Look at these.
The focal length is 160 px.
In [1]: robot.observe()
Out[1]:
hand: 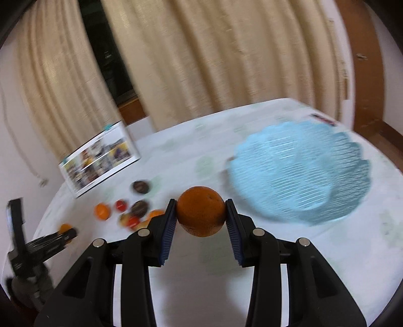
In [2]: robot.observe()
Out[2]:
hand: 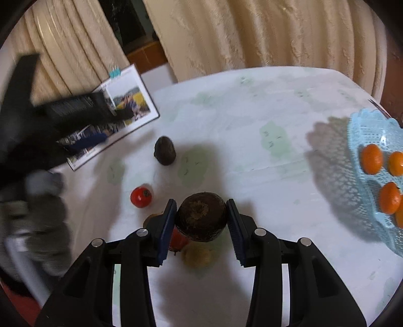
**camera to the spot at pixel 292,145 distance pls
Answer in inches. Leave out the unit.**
7.3

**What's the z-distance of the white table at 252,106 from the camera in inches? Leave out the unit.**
10.4

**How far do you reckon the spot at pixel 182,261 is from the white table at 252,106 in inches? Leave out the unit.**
10.7

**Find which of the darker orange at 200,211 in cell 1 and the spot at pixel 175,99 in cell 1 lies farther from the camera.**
spot at pixel 175,99 in cell 1

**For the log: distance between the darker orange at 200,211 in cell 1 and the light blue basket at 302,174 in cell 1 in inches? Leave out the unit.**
8.0

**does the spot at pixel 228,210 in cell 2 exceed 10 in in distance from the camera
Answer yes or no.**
No.

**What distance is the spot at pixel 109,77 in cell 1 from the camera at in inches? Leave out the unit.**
32.7

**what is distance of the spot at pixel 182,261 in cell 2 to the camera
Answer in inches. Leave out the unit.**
5.4

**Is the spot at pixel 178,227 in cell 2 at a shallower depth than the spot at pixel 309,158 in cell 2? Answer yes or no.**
Yes.

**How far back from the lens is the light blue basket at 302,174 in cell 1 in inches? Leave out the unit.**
8.4

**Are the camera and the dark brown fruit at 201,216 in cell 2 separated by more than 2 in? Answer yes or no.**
Yes.

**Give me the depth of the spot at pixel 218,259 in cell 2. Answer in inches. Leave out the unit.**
5.1

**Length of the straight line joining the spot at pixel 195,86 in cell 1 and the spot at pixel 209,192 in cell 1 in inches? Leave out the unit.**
28.1

